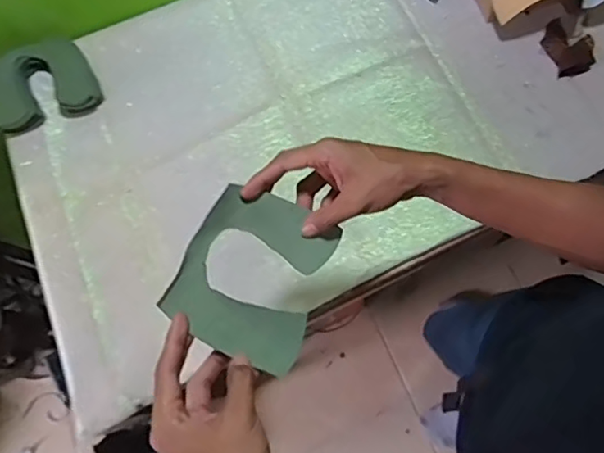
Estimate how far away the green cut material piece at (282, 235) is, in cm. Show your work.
Edge pixels: (293, 202), (219, 352)
Real size ≈ 14.6 cm
Size in the image = √((293 − 219)² + (352 − 202)²) = 167 px
Focal length ≈ 540 px
Depth = focal length × real size / size in the image = 540 × 14.6 / 167 = 47.2 cm
